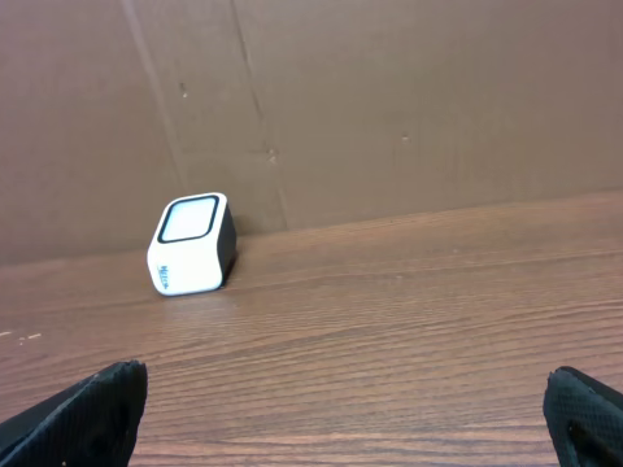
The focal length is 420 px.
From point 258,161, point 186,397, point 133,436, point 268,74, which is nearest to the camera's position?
point 133,436

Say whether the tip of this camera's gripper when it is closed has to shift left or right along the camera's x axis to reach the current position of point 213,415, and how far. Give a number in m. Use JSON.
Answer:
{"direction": "left", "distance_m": 0.086}

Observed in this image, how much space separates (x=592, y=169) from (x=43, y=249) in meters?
0.884

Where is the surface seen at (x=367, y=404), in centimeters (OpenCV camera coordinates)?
(4.4, 13.2, 32.2)

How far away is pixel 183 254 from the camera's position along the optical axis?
1.702 ft

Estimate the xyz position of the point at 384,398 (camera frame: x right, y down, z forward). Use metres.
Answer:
(0.057, 0.128, 0.322)

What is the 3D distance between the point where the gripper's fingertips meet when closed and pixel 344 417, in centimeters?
24.5

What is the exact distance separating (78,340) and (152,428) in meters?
0.203

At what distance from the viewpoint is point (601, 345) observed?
319 millimetres

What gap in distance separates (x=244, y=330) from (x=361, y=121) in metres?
0.321

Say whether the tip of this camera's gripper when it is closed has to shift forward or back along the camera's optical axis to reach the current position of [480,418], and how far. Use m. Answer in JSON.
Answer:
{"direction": "forward", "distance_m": 0.192}

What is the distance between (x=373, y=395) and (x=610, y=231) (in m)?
0.359

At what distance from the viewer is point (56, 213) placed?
721 millimetres

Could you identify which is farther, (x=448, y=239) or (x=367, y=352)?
(x=448, y=239)

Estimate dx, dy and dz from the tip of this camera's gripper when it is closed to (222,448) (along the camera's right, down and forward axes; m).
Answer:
(-0.072, 0.124, 0.221)

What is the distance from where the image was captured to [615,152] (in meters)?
0.544

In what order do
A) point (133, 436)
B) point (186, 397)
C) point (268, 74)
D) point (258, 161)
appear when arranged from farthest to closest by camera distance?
point (258, 161) → point (268, 74) → point (186, 397) → point (133, 436)

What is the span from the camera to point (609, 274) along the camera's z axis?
39.7 centimetres

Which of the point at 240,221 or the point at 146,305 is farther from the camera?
the point at 240,221

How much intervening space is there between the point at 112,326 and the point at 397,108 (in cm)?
45.0

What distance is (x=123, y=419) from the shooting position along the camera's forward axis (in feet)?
0.298

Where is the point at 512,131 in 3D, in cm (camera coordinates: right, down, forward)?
(27.5, -14.0, 55.5)

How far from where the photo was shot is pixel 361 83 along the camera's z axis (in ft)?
1.835

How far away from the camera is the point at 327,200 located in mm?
639

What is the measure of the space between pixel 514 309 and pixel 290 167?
0.370m

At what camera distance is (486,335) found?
14.19 inches

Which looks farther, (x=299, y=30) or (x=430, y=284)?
(x=299, y=30)
